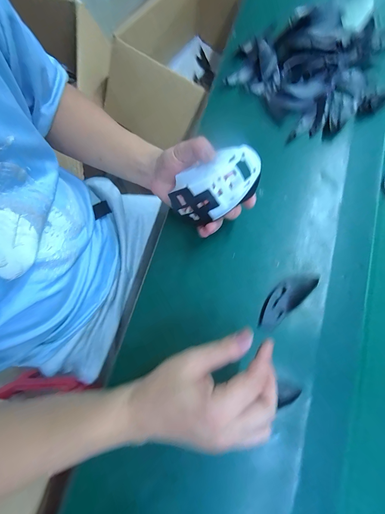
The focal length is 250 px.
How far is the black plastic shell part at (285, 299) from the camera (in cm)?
33.5
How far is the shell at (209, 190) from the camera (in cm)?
29.6
